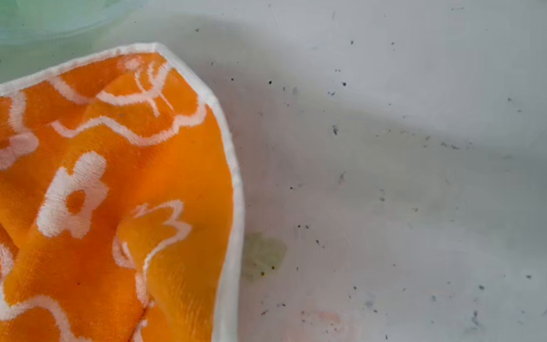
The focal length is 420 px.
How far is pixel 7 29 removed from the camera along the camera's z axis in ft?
1.278

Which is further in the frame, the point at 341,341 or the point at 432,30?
the point at 432,30

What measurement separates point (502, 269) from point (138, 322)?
0.675ft

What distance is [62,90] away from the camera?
0.243m

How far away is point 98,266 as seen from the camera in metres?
0.240

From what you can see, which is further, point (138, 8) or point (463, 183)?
point (138, 8)

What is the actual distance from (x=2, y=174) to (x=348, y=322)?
0.220 meters

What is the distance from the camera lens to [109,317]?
0.239 metres

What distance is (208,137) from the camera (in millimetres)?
239

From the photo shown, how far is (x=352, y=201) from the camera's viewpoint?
264 mm

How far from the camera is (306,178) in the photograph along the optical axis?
275 millimetres

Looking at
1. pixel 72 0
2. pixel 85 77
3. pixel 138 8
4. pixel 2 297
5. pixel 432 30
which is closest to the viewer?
pixel 2 297

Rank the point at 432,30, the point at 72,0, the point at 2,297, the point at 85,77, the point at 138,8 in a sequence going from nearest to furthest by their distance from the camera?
1. the point at 2,297
2. the point at 85,77
3. the point at 432,30
4. the point at 138,8
5. the point at 72,0

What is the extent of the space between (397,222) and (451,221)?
0.092ft

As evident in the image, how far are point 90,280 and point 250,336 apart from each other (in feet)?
0.332

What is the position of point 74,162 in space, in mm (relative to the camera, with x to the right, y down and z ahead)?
(-116, -4, 233)

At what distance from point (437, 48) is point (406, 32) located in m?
0.022

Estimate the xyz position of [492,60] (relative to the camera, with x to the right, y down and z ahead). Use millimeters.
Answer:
(129, -62, 264)

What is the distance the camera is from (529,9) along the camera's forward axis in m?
0.267

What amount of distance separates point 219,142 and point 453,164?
13.7 cm

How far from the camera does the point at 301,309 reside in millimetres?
256

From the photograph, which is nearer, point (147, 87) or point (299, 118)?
point (147, 87)

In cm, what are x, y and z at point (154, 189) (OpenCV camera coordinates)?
(-7.3, 1.1, 24.7)
